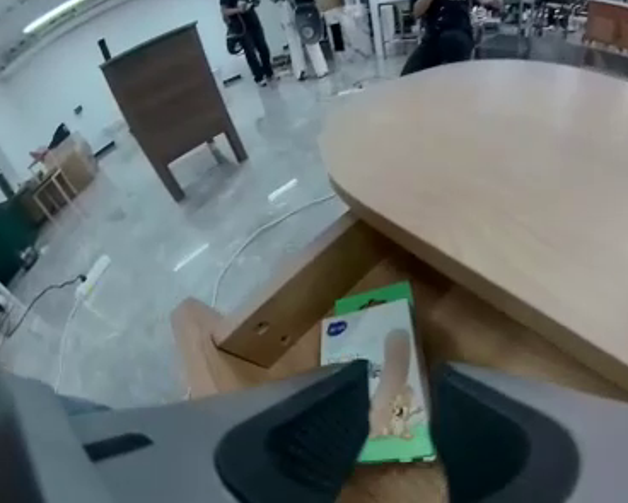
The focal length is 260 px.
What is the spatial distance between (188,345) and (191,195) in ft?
4.499

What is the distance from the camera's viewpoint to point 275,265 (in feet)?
2.658

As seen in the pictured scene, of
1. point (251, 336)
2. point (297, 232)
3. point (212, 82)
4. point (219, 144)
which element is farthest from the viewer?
point (219, 144)

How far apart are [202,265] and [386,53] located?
12.504ft

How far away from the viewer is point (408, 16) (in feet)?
8.452

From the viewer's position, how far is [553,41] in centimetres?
130.1

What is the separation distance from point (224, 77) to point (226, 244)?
5748 mm

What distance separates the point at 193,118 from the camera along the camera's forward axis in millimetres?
1205

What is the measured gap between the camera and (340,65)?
3.075 m

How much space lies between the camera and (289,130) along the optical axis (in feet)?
5.278

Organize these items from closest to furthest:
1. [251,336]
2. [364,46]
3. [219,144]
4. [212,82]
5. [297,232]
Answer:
[251,336]
[297,232]
[212,82]
[219,144]
[364,46]

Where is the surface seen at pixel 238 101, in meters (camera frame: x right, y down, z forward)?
(-1.001, -1.760, 2.916)

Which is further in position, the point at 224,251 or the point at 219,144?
the point at 219,144

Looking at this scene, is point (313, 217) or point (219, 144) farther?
point (219, 144)

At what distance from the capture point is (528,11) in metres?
1.360

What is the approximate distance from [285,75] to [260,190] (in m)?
3.261

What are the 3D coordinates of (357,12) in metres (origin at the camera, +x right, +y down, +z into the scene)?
(0.361, -3.407, 2.821)

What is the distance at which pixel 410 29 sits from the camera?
2705 mm

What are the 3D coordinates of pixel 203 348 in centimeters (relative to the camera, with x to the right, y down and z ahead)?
(-7.2, 6.1, 16.5)

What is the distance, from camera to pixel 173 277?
0.950m

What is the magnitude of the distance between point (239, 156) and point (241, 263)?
816 mm

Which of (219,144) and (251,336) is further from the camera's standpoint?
(219,144)

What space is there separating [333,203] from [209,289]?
50.5 centimetres
